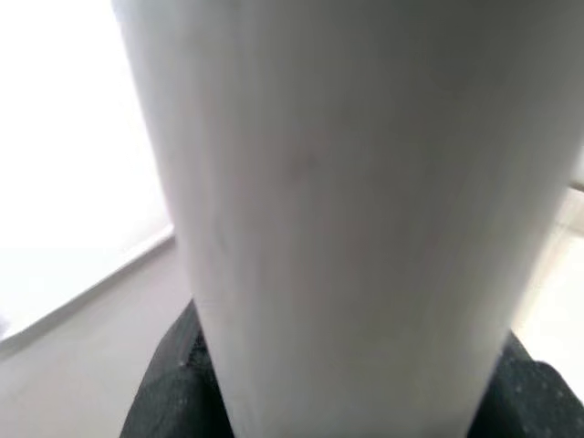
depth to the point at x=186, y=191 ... 0.054 m
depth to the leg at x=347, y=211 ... 0.048 m
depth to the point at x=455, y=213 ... 0.048 m
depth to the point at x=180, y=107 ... 0.051 m
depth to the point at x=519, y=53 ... 0.045 m
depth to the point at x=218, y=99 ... 0.050 m
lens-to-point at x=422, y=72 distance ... 0.047 m
